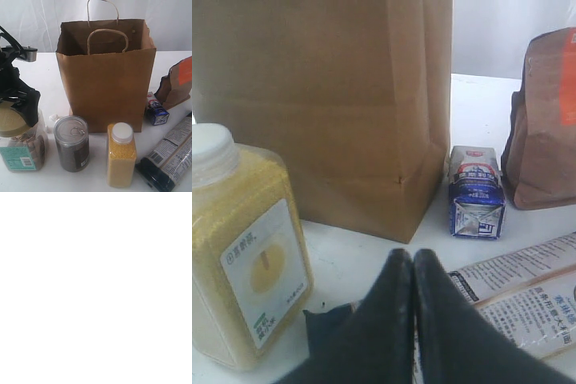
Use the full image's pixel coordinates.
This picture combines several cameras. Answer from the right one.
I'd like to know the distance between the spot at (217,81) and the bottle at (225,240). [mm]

Close to 159 mm.

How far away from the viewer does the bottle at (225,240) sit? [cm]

About 23.0 cm from the camera.

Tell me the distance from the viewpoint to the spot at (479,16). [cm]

Close to 71.6 cm.

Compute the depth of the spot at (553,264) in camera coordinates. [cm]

The spot at (553,264) sits about 30.2 cm away.

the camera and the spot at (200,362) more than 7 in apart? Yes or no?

yes

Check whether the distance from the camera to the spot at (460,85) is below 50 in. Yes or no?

yes

